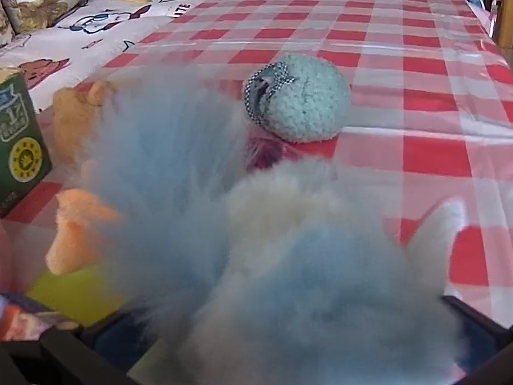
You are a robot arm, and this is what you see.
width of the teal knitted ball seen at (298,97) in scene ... 0.089 m
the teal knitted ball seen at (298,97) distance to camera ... 0.318 m
